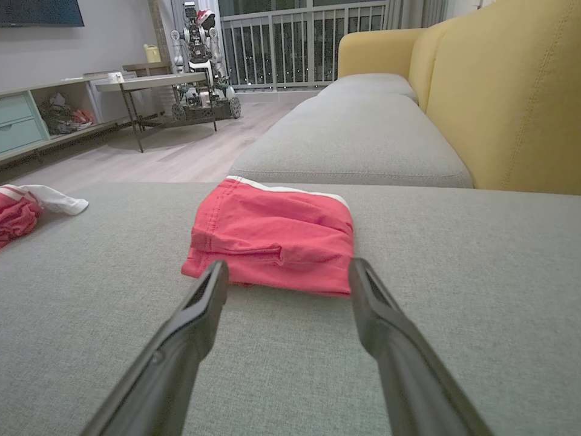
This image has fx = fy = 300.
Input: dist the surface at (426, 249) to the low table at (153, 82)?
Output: 229.1 cm.
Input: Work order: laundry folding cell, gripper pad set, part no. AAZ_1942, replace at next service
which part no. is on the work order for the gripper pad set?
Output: The part number for the gripper pad set is AAZ_1942.
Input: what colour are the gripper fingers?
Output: The gripper fingers are dark grey.
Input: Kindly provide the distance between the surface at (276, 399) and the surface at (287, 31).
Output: 431.7 cm.
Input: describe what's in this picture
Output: A wrist-camera view in a living room shows a gripper's two fingers in front of a folded red cloth on a grey sofa seat, with a yellow backrest to the right and a wheeled robot near a balcony railing behind.
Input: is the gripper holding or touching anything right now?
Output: No, nothing held.
